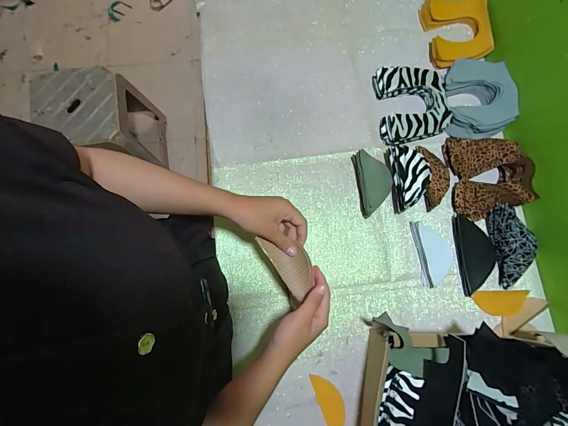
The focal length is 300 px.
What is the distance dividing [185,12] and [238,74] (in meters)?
1.180

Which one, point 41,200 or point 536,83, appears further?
point 536,83

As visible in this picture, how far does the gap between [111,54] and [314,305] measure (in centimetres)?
160.7

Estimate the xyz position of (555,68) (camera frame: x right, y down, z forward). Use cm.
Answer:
(44.6, -23.7, 49.2)

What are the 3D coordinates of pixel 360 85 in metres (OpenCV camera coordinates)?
(0.160, -0.266, 0.624)

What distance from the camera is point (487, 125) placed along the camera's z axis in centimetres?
56.9

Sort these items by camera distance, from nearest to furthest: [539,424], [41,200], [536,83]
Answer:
[41,200]
[539,424]
[536,83]

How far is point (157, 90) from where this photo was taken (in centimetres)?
139.0

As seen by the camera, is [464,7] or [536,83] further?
[464,7]

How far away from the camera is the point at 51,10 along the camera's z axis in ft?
4.682

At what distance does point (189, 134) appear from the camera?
4.534ft

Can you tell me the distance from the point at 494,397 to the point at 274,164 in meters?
0.505

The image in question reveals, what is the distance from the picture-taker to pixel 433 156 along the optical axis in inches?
23.04

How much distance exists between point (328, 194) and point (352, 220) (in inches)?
2.67

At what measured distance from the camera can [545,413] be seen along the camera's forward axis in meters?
0.417

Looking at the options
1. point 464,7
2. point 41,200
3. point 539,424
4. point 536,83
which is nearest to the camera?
point 41,200

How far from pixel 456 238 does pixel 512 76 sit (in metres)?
0.332

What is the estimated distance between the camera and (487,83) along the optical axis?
59.0 centimetres

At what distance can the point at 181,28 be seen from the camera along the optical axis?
1.481 m

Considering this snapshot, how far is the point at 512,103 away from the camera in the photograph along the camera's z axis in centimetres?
56.7

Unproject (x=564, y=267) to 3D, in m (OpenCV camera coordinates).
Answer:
(0.488, 0.095, 0.522)

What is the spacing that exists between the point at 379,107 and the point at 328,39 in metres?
0.197

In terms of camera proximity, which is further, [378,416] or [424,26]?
[424,26]
